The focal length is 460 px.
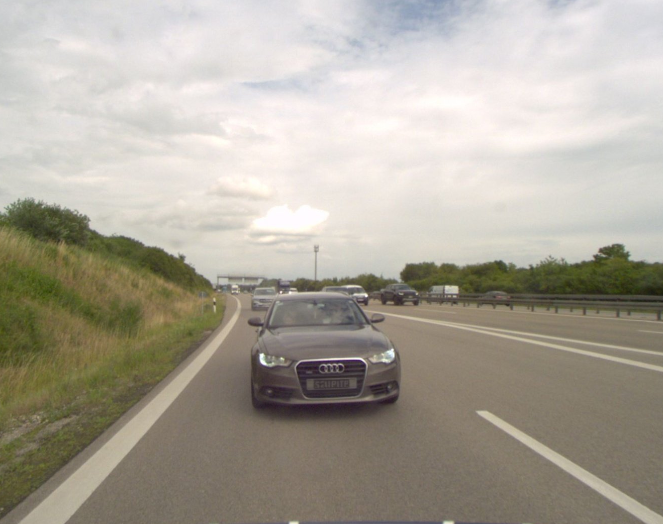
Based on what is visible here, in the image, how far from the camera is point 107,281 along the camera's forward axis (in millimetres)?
25188

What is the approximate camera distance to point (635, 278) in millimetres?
45357

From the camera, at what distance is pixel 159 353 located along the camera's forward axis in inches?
449

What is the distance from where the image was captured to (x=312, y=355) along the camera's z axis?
210 inches

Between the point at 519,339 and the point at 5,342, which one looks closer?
the point at 5,342

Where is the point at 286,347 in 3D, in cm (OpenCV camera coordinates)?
(-61, 110, 575)

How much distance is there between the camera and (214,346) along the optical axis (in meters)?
12.8

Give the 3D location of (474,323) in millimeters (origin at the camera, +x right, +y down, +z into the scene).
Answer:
(5818, 2609, 19432)

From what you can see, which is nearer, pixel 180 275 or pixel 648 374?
pixel 648 374

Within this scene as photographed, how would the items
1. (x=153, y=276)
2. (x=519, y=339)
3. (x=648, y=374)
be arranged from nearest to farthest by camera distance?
1. (x=648, y=374)
2. (x=519, y=339)
3. (x=153, y=276)

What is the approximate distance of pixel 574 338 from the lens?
13873 mm

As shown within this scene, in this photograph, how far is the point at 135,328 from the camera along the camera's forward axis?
17558 millimetres

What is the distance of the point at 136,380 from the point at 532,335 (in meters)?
11.8

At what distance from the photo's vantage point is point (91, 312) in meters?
16.5

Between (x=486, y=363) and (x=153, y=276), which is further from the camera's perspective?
(x=153, y=276)

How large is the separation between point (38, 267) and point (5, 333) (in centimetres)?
1153

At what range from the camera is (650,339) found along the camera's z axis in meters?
13.7

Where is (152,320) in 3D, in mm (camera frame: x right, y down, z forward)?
(-9376, 3004, 22789)

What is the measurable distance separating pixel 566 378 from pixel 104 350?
12436 mm

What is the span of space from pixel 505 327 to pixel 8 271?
18.6 m

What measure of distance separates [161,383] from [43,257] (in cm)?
1588

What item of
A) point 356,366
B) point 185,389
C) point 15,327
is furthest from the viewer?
point 15,327

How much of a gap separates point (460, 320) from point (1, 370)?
699 inches
